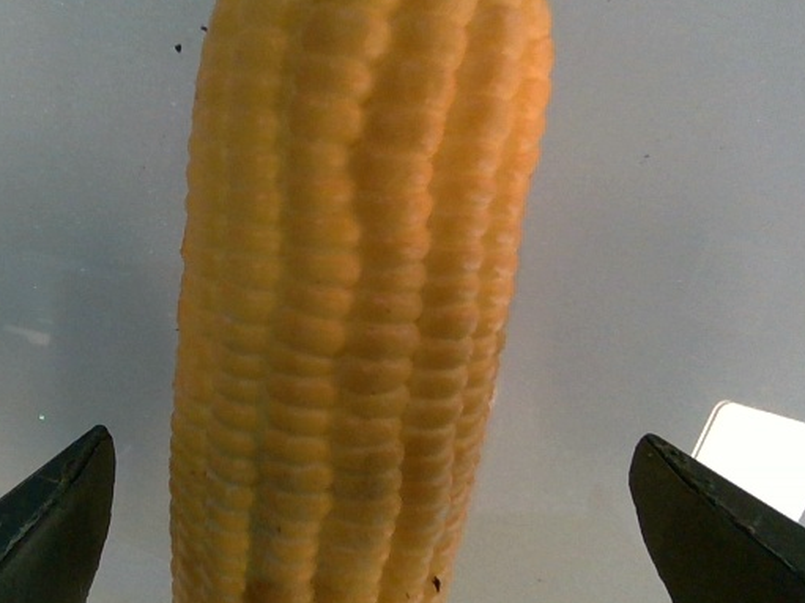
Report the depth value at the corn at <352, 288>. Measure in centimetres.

Close to 8 centimeters.

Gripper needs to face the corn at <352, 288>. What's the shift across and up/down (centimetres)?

About 0 centimeters to the left and 3 centimeters up.

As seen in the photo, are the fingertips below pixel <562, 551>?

No.

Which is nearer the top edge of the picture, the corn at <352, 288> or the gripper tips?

The corn at <352, 288> is nearer the top of the picture than the gripper tips.

